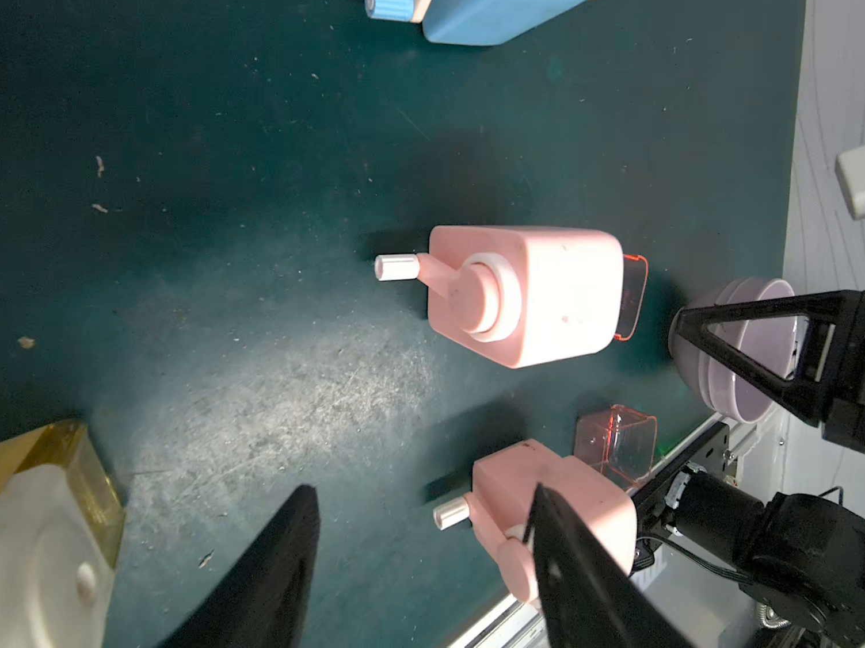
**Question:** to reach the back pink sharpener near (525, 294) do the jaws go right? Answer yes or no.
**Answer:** yes

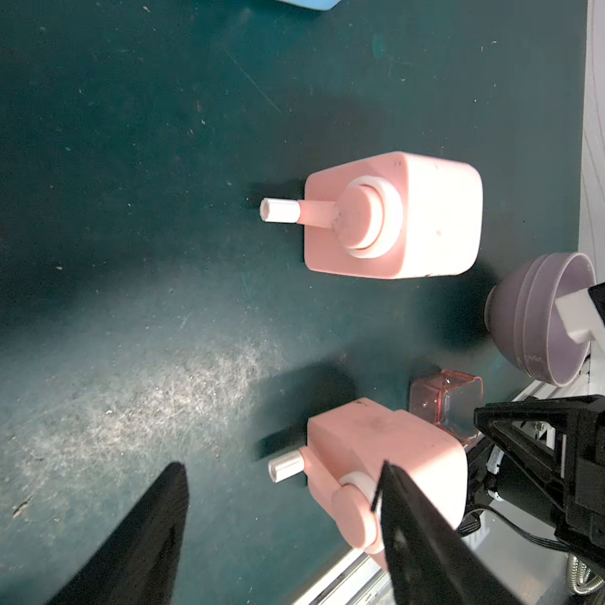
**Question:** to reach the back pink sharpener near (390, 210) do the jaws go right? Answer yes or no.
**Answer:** yes

